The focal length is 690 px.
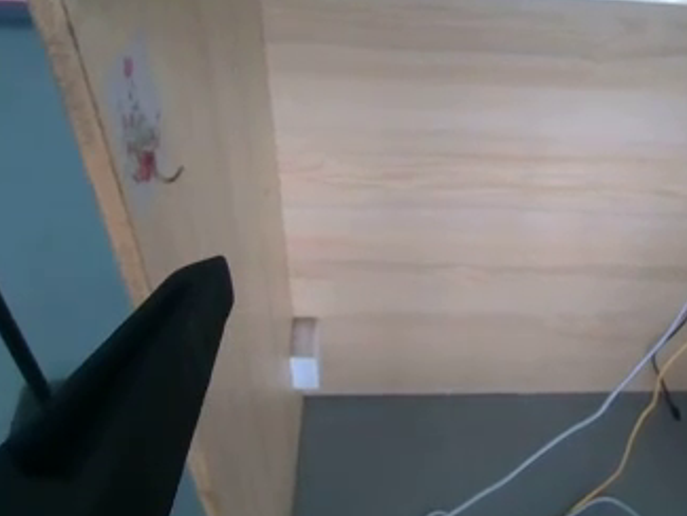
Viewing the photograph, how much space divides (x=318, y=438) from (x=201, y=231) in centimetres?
74.9

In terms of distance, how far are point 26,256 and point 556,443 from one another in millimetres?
1052

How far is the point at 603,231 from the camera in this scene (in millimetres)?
986

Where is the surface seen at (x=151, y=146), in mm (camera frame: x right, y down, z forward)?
(-98, -57, 405)

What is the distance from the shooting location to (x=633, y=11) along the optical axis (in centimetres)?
78.1

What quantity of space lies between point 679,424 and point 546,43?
74.2 cm

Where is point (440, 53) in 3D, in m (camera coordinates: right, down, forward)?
(0.114, -0.229, 0.819)

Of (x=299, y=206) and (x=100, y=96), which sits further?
(x=299, y=206)

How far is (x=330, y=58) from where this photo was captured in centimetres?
82.6

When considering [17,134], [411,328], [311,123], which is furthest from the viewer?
[17,134]

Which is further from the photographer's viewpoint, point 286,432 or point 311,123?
point 286,432

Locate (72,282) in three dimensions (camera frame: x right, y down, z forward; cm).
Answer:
(-49.3, 5.0, 143.2)

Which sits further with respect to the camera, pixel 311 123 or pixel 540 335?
pixel 540 335

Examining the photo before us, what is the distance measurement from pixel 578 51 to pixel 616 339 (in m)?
0.531

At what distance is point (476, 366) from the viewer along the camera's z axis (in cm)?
119.3

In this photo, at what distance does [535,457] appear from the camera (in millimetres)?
1147

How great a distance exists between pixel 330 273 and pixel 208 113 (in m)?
0.531

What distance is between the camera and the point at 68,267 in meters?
1.456

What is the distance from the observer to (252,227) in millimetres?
736

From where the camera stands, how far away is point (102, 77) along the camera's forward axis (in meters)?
0.332

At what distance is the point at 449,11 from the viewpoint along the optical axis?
0.786m

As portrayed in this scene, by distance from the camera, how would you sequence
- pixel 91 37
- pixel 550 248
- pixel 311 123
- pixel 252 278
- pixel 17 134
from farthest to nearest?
pixel 17 134 > pixel 550 248 > pixel 311 123 > pixel 252 278 > pixel 91 37

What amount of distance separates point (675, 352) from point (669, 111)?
477 millimetres
